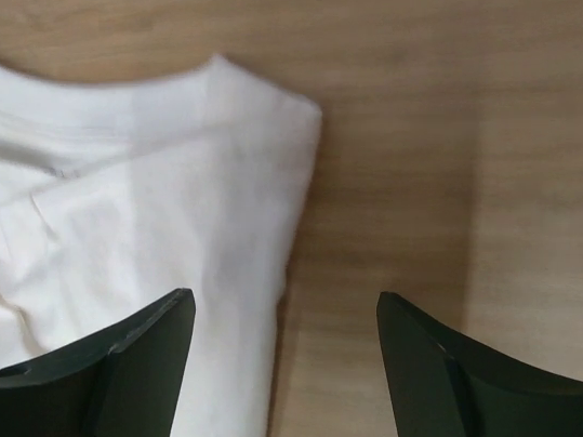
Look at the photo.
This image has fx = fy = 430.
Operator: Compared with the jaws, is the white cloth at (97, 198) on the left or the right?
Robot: Pretty sure it's left.
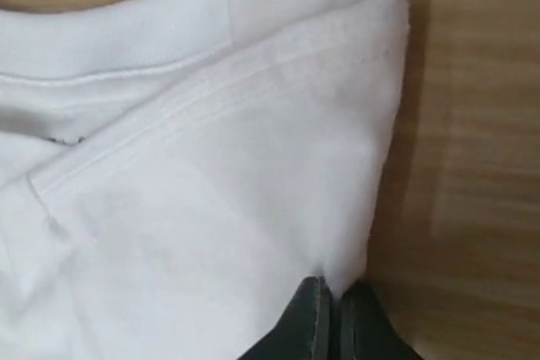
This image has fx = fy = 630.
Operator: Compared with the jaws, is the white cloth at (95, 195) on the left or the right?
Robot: Pretty sure it's left.
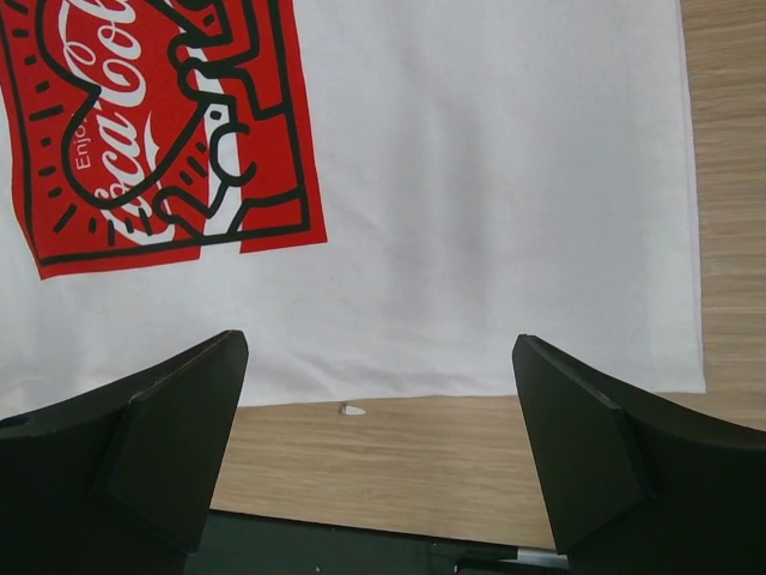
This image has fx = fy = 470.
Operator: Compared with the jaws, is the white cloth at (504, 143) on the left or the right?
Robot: Pretty sure it's right.
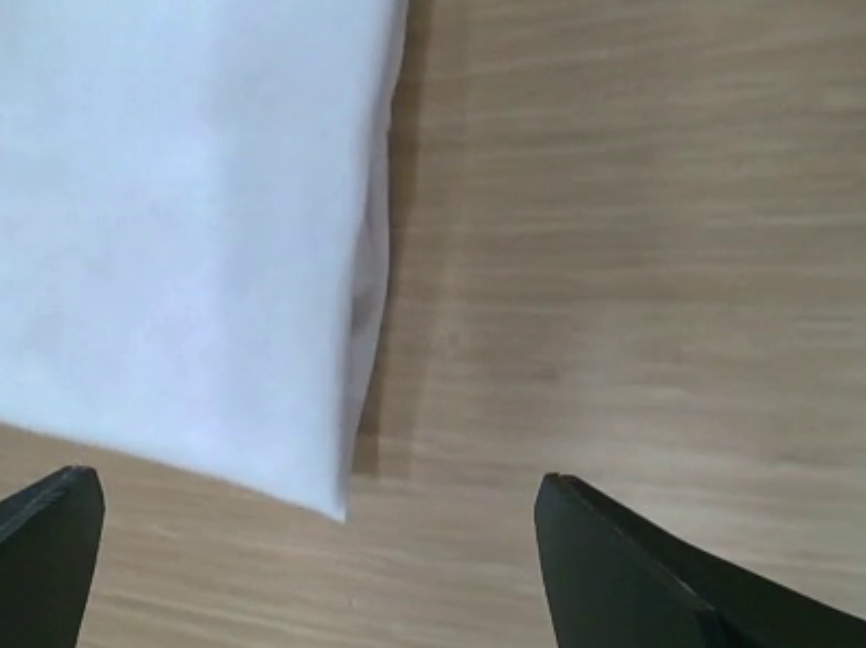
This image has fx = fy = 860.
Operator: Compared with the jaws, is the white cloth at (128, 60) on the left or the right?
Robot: Pretty sure it's left.
